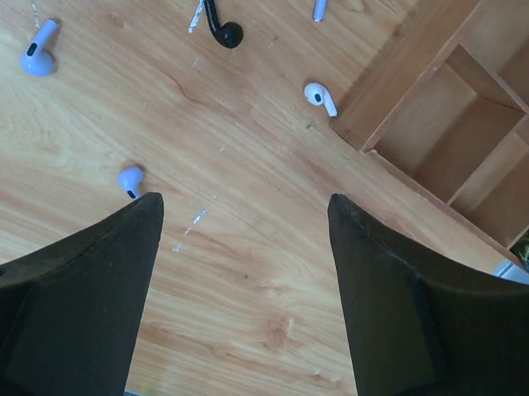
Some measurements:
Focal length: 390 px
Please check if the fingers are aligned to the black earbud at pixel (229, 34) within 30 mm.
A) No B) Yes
B
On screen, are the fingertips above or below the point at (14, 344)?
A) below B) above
B
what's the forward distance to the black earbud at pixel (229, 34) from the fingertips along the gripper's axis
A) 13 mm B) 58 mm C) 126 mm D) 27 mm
C
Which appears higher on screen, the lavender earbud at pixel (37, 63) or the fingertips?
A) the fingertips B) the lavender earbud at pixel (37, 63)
B
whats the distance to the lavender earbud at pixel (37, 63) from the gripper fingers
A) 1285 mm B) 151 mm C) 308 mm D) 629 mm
B
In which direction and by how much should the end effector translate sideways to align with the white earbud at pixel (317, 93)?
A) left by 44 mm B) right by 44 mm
B
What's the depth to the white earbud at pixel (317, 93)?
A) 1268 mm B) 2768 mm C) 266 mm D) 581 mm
C
